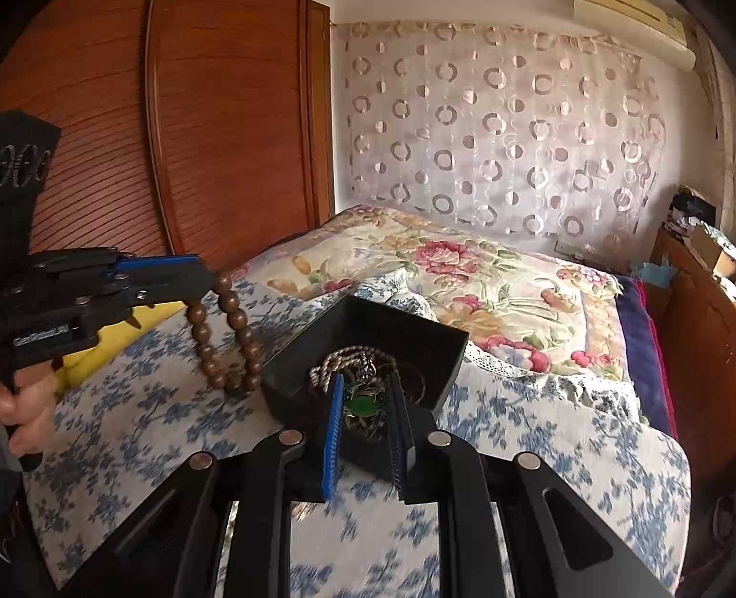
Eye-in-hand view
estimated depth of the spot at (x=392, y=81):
1.62 m
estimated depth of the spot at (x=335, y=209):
2.38 m
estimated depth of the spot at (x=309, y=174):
1.25 m
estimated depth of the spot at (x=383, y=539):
0.15 m
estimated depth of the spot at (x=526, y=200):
1.64 m
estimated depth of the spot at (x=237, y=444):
0.21 m
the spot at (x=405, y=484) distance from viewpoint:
0.07 m
